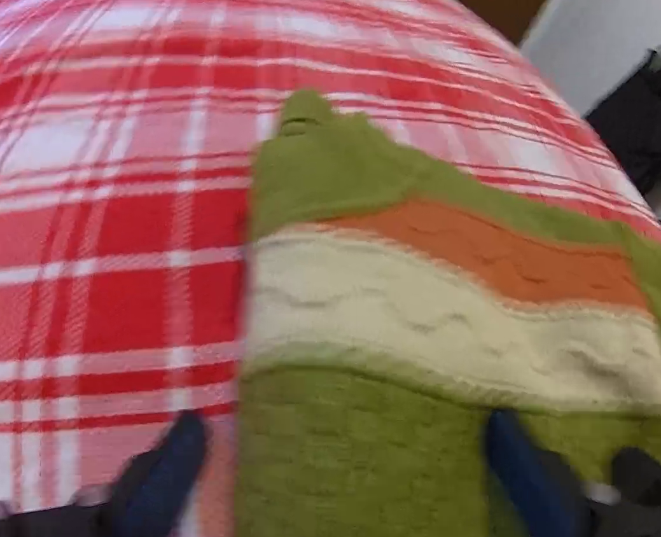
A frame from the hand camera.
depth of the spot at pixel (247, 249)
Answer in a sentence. The spot at pixel (247, 249) lies at roughly 155 millimetres from the camera.
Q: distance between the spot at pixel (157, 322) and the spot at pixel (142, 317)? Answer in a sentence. The spot at pixel (157, 322) and the spot at pixel (142, 317) sit about 6 millimetres from each other.
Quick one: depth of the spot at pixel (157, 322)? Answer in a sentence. Relative to the camera, the spot at pixel (157, 322) sits at a depth of 127 millimetres.
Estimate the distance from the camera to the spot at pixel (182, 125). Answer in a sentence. From where the picture was taken, the spot at pixel (182, 125) is about 189 millimetres away.
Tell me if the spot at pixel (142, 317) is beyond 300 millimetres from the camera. Nope.
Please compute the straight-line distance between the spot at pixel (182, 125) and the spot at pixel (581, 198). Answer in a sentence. The spot at pixel (182, 125) and the spot at pixel (581, 198) sit about 292 millimetres from each other.
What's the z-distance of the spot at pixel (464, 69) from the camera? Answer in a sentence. The camera sees the spot at pixel (464, 69) at a depth of 353 millimetres.
